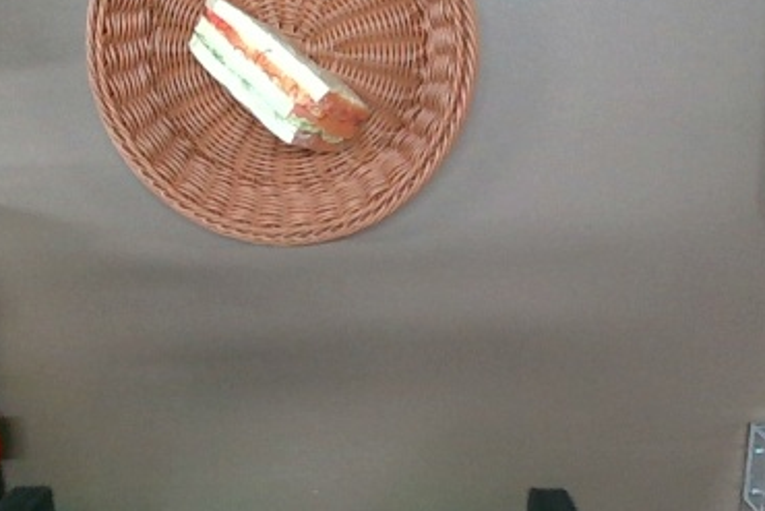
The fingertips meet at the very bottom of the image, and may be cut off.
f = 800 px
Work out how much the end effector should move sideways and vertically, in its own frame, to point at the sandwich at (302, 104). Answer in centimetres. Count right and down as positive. [-2.2, -8.2]
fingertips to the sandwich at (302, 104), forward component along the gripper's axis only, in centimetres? 39.3
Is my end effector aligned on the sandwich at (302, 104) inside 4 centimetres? No.
